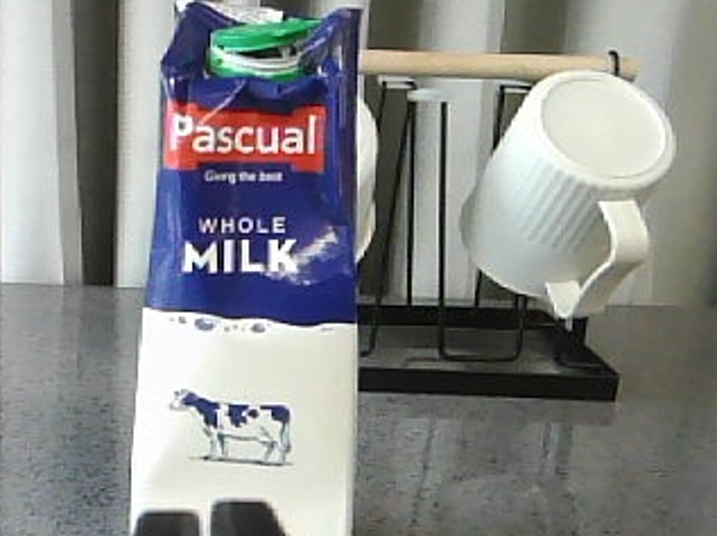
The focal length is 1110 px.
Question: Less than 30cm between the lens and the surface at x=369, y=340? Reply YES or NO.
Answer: NO

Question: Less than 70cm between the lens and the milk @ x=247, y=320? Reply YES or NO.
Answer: YES

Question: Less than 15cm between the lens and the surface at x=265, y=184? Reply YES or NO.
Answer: NO

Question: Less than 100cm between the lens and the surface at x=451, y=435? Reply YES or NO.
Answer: YES

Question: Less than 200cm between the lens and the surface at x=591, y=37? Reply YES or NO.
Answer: YES

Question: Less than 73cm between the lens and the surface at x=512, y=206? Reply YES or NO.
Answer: YES

